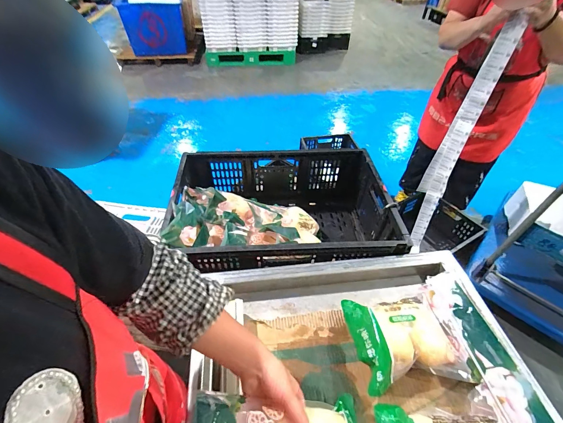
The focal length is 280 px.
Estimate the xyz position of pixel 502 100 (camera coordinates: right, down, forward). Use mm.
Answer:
(979, -490, 1236)

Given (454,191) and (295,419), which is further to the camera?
(454,191)

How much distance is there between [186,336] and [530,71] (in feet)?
5.055

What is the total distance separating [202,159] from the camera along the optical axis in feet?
2.992

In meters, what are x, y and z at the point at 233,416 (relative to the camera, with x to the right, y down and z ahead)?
(-0.062, 0.262, 0.356)

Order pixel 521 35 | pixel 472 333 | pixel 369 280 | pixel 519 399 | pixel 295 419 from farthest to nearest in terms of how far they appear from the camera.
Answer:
pixel 521 35, pixel 369 280, pixel 472 333, pixel 519 399, pixel 295 419

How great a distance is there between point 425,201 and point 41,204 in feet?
4.999

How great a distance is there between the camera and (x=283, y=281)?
2.071 feet

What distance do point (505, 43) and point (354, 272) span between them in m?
0.948

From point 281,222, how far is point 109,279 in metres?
0.503

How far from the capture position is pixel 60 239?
0.729 feet

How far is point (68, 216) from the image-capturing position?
0.778 feet

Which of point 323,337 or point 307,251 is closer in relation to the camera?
point 323,337

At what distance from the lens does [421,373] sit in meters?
0.527

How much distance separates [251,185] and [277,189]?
99 millimetres

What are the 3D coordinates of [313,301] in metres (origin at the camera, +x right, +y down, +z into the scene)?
(0.072, 0.202, 0.626)

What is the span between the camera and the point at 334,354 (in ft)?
1.798

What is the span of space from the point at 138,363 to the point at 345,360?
394 mm

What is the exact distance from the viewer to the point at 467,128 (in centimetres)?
116.2

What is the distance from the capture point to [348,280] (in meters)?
0.655

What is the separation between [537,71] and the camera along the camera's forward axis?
1129 mm

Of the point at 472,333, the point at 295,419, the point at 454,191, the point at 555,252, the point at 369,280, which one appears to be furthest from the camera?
the point at 454,191

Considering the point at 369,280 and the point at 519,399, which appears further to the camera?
the point at 369,280
